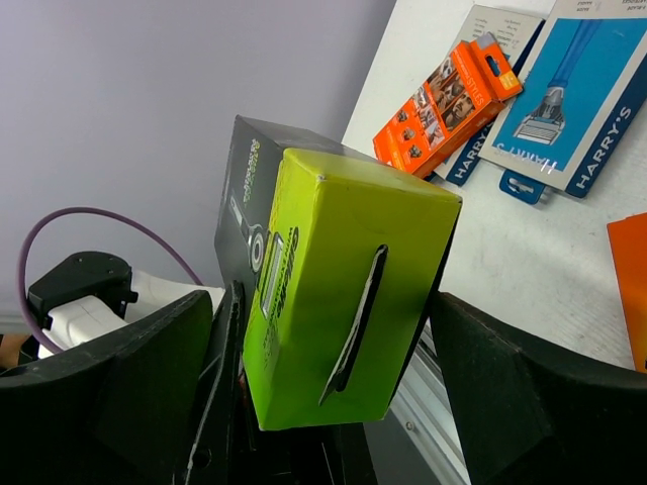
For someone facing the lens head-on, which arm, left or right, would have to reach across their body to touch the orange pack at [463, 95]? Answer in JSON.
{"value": "right"}
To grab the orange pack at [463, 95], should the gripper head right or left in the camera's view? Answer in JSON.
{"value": "right"}
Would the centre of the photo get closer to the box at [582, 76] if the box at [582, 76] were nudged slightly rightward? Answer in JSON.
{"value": "no"}
